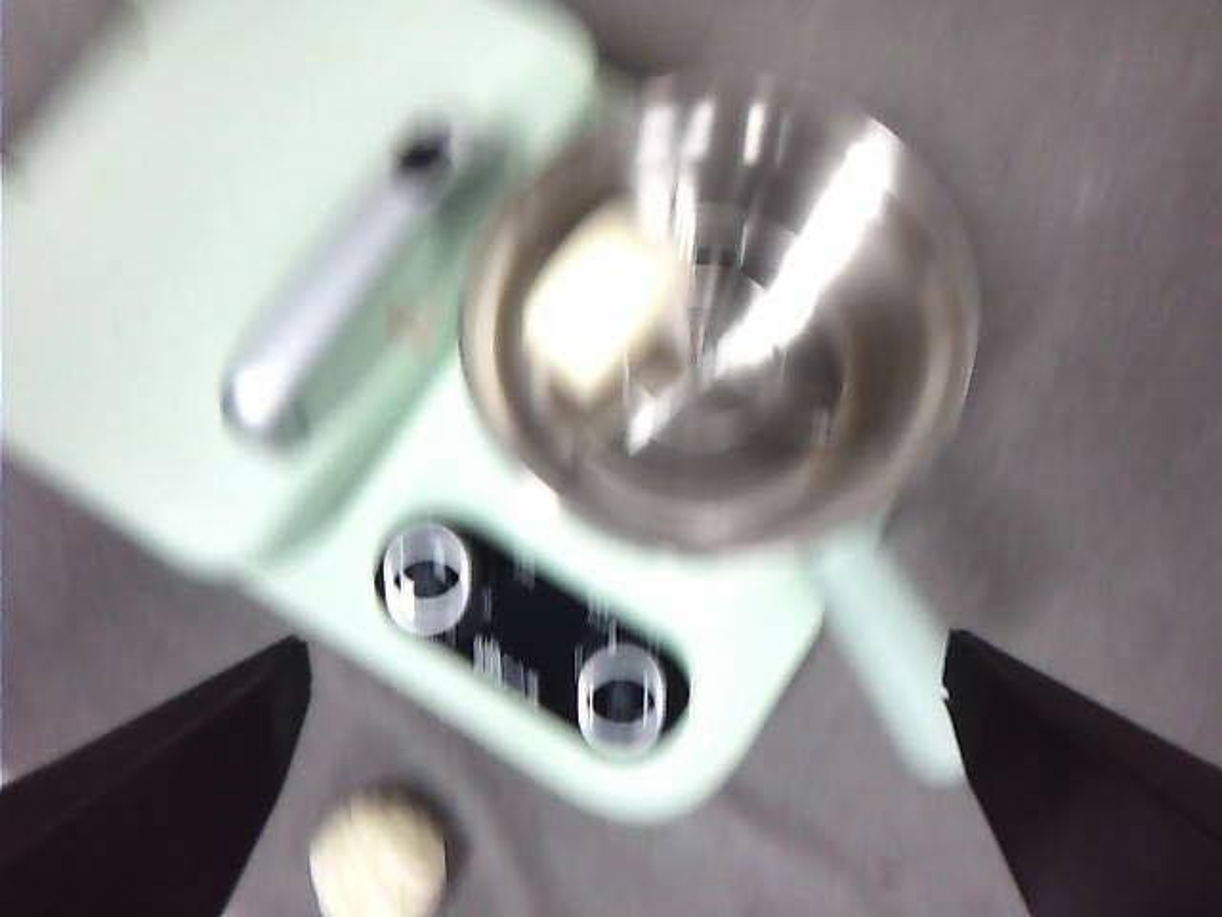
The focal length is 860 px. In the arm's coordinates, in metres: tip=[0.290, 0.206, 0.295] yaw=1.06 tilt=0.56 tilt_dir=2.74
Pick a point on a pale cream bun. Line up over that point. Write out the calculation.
Pale cream bun: at (602, 308)
Going straight down, the gripper lands at: (660, 633)
Gap right in the picture: about -0.018 m
Gap up in the picture: about 0.104 m
Picture right, in the arm's axes = (cos(yaw), sin(yaw)) = (cos(1.06), sin(1.06)) = (0.489, 0.872)
Picture up, in the arm's axes = (-sin(yaw), cos(yaw)) = (-0.872, 0.489)
Move = gap right * picture right + gap up * picture up = -0.018 * (0.489, 0.872) + 0.104 * (-0.872, 0.489) = (-0.099, 0.035) m
New position = tip + move = (0.290, 0.206) + (-0.099, 0.035) = (0.191, 0.241) m
Length of the move = sqrt((-0.099)^2 + 0.035^2) = 0.105 m
Lined up before moving (within 0.02 m)? 0.105 >= 0.02, so no
